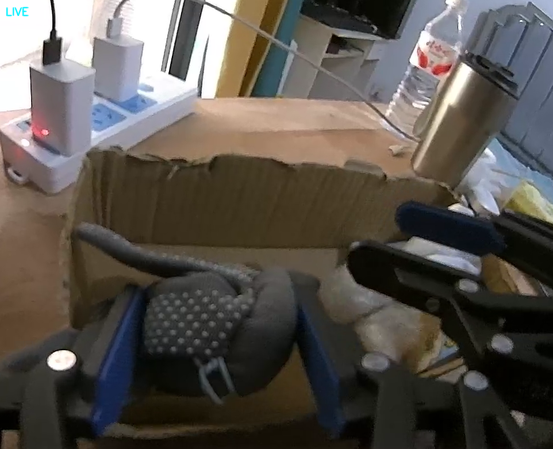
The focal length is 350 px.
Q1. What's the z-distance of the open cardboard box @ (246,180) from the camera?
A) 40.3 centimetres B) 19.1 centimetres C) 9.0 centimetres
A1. B

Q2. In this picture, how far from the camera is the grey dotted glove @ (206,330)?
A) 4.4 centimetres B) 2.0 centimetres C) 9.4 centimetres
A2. C

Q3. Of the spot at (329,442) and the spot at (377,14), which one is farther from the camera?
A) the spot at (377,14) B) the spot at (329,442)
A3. A

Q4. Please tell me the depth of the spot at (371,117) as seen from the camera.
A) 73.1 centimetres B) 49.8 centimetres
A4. B

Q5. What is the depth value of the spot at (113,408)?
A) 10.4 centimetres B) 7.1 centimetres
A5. B

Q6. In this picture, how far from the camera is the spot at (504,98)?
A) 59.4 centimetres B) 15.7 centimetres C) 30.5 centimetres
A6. C

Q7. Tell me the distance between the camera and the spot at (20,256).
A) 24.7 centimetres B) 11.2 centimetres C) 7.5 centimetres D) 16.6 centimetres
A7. D

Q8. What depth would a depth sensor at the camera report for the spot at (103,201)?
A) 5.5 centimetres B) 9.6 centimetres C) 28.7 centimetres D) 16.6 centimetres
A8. D

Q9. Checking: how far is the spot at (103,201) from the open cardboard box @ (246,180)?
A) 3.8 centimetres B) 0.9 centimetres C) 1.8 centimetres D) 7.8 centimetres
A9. D

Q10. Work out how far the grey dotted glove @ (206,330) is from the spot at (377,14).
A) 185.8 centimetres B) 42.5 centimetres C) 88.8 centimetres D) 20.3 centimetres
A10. A

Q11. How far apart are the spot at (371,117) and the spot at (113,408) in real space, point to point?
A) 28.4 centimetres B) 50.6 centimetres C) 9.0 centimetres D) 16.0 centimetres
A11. B

